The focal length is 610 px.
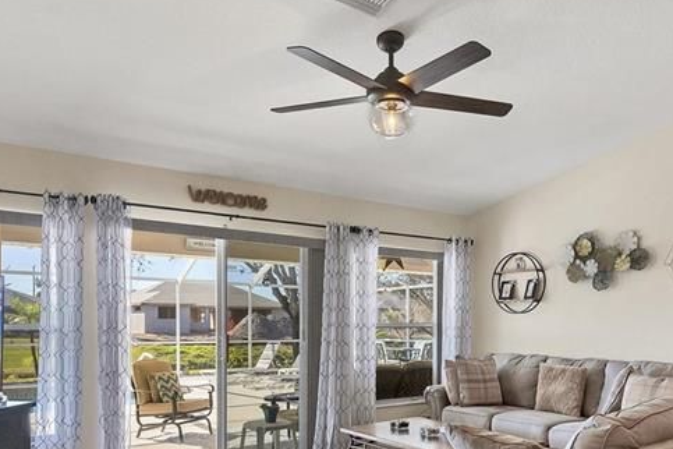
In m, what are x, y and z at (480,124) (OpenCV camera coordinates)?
(1.13, -0.73, 4.76)

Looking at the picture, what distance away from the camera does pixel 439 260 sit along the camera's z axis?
6.65 m

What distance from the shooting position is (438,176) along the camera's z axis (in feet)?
19.0

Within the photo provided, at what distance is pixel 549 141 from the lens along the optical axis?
5155 millimetres

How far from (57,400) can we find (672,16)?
449cm

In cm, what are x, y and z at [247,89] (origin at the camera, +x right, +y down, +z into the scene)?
(-51, -78, 403)

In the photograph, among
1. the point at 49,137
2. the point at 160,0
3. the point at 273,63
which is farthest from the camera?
the point at 49,137

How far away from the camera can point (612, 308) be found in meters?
5.17

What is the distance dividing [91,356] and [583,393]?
12.8 ft

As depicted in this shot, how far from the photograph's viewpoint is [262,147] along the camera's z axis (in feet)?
16.1

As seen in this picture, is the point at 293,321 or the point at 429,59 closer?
the point at 429,59

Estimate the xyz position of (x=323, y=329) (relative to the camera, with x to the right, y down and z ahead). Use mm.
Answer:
(-91, 981, 5522)

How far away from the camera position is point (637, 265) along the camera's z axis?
16.3ft

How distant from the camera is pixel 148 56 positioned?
363 centimetres

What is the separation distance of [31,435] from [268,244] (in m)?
2.35

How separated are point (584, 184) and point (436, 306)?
206cm

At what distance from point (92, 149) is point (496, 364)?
3.98m

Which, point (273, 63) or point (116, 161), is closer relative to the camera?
point (273, 63)

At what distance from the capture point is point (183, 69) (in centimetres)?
378

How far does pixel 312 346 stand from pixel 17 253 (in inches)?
95.0

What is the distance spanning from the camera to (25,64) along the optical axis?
3639mm

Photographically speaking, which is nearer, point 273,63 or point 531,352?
point 273,63

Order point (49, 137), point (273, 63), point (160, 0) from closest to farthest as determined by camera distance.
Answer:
1. point (160, 0)
2. point (273, 63)
3. point (49, 137)
